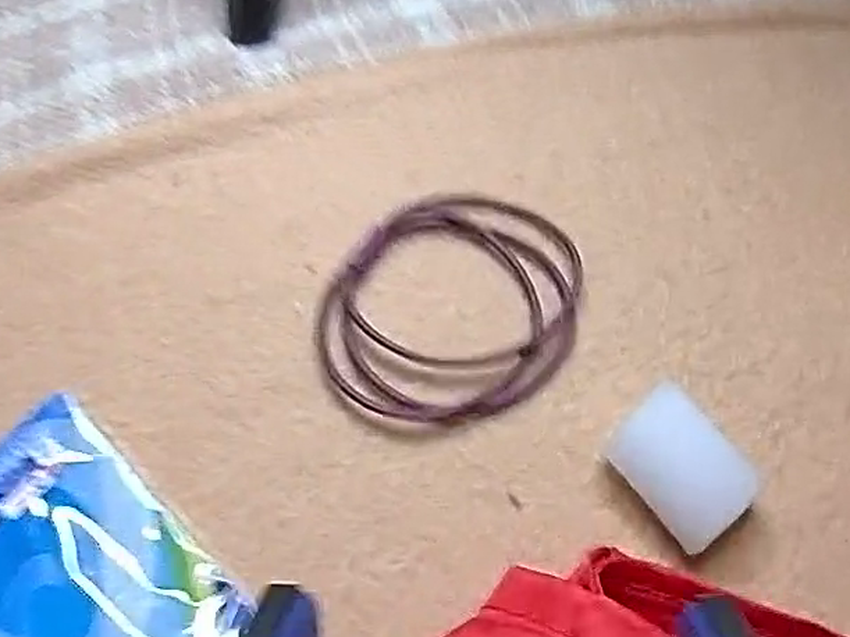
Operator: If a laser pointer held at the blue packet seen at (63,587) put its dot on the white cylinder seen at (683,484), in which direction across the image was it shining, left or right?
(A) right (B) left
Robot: A
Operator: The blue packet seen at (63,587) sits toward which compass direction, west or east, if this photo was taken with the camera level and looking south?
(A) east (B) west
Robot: A
